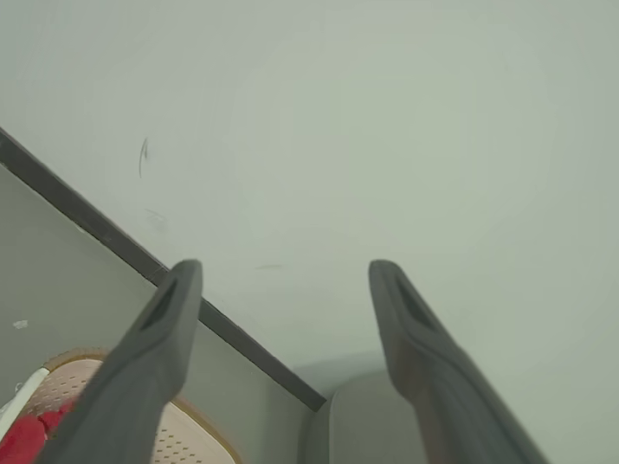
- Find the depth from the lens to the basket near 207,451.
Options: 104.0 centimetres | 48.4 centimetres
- 48.4 centimetres
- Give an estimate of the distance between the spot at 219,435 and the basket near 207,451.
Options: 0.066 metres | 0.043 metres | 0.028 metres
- 0.028 metres
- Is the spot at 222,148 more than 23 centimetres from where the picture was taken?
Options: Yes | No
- Yes
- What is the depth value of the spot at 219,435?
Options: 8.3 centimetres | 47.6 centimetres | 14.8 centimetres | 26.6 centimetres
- 47.6 centimetres
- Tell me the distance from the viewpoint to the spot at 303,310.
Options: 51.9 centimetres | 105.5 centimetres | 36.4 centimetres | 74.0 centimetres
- 74.0 centimetres
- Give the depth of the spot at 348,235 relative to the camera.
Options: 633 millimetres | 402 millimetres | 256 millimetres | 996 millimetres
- 633 millimetres
